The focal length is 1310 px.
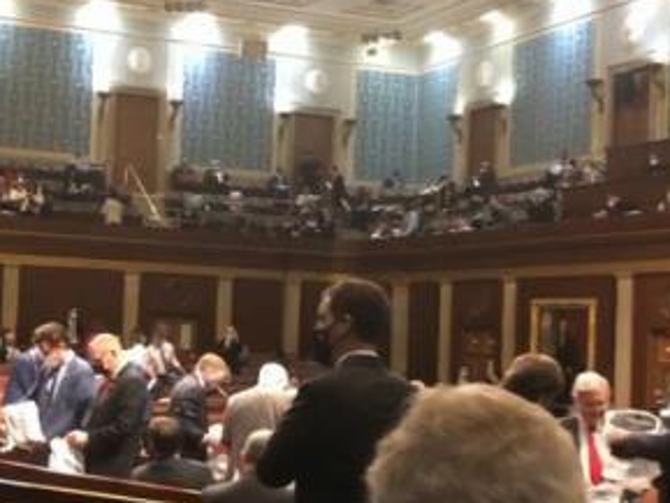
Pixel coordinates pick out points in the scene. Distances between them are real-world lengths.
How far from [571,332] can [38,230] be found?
824cm

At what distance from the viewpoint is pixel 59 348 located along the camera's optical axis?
8396 millimetres

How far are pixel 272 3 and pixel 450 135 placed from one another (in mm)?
4539

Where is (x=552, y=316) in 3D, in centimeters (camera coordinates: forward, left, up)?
(1994, -321, -97)

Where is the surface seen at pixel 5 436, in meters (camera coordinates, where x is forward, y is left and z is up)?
(8.33, 2.13, -1.20)

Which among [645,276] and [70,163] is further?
[70,163]

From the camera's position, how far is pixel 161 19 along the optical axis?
85.2 feet

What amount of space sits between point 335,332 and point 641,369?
15551 millimetres

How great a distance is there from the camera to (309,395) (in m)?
3.57

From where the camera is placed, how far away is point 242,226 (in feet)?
74.1

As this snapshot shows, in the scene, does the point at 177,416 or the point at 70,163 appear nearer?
the point at 177,416

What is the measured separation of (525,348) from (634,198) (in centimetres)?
334

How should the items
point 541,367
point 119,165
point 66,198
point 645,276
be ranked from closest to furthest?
point 541,367
point 645,276
point 66,198
point 119,165

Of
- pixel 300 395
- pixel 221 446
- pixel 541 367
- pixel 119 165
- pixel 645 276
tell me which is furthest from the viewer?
pixel 119 165

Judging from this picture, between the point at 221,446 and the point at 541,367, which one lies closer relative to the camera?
the point at 541,367

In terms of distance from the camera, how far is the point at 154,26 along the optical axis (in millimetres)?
25948

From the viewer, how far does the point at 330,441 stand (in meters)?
3.53

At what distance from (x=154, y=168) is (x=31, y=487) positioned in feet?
71.1

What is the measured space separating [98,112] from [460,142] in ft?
23.8

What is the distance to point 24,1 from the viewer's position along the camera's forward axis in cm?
2461

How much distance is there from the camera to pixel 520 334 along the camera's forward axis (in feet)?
66.8

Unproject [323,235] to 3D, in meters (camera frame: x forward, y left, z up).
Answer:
(23.08, 0.21, 0.28)

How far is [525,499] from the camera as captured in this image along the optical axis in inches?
52.7
